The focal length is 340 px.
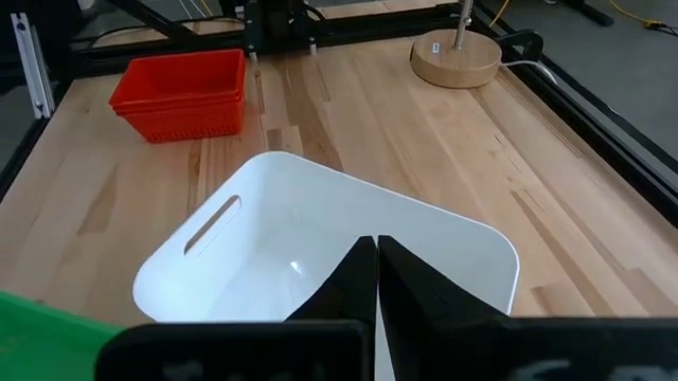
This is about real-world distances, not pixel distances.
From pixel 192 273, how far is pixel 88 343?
10.8cm

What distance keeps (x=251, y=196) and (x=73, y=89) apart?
515mm

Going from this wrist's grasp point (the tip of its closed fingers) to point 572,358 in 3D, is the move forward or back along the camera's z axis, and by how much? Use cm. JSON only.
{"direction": "back", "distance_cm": 7.4}

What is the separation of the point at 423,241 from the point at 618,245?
0.251 metres

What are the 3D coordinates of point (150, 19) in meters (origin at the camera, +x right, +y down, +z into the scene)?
(-0.322, -0.286, 0.563)

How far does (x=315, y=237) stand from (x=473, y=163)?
24.1cm

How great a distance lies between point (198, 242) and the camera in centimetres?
23.5

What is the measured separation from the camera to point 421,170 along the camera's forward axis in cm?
42.2

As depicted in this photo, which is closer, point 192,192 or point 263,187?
point 263,187

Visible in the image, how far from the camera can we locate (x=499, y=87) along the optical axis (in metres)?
0.539

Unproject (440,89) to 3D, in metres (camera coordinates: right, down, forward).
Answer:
(0.149, -0.161, 0.538)

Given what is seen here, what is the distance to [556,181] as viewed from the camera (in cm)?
40.5

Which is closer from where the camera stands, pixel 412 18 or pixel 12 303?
pixel 12 303

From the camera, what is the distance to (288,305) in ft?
0.960

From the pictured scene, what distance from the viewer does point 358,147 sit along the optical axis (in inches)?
17.81

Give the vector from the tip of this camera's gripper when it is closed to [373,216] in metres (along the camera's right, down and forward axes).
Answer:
(0.010, -0.001, 0.138)

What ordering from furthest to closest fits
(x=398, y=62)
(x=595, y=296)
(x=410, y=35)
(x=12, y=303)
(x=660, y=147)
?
(x=660, y=147)
(x=410, y=35)
(x=398, y=62)
(x=595, y=296)
(x=12, y=303)

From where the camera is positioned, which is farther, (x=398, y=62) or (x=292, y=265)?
(x=398, y=62)

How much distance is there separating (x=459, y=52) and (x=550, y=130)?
190 millimetres

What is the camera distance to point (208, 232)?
0.792ft

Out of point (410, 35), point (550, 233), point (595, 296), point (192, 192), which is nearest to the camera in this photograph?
point (595, 296)

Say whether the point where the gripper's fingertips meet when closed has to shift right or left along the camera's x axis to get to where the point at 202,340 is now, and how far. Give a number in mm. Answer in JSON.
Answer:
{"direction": "left", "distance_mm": 25}

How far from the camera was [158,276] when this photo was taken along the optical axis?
0.202 metres

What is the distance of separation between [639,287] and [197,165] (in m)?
0.493

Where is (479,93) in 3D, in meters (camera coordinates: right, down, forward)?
(0.206, -0.151, 0.527)

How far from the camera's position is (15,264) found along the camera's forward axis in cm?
34.8

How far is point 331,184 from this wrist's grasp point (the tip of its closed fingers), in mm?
146
